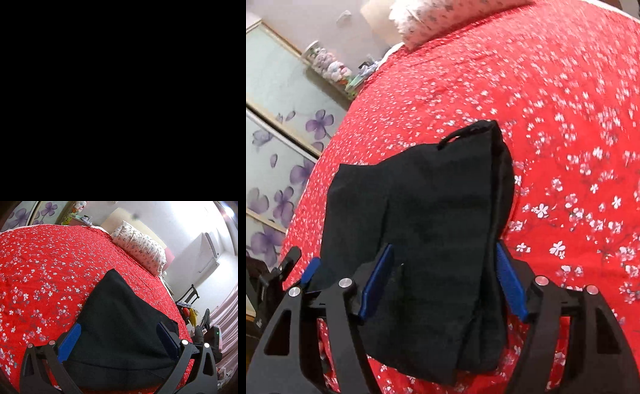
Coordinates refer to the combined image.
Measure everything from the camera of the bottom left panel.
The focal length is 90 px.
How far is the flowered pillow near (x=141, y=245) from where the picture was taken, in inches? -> Approximately 34.1 inches.
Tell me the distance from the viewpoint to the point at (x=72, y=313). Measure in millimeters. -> The camera is 138 millimeters from the point at (x=72, y=313).
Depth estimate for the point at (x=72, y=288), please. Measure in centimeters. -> The camera is 17.3 centimeters from the point at (x=72, y=288).
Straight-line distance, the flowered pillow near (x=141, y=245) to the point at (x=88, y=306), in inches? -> I'd say 38.6 inches.
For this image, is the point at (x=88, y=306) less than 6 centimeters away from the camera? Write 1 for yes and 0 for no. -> 0
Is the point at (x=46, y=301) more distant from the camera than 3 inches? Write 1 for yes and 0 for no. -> 1
